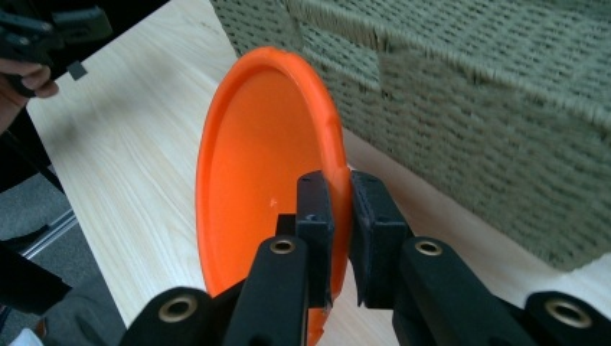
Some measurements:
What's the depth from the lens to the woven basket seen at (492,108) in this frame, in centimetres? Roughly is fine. Looks like 15 cm.
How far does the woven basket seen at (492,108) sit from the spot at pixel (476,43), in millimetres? Best guess: 195 mm.
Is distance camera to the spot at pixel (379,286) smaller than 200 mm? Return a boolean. True
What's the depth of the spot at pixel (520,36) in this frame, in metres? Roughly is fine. Around 0.30 m.
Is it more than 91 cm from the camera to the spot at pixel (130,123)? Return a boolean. False
